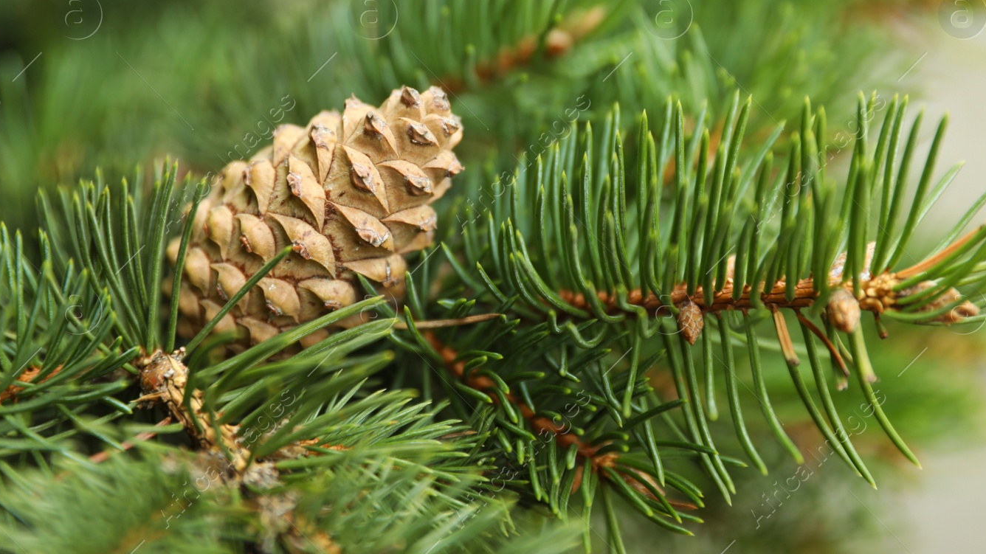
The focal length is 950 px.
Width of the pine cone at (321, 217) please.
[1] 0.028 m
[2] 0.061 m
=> 1
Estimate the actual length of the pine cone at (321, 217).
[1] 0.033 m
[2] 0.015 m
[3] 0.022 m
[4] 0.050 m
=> 4
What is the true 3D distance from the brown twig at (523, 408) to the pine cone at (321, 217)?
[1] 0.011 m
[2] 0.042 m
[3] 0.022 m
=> 2
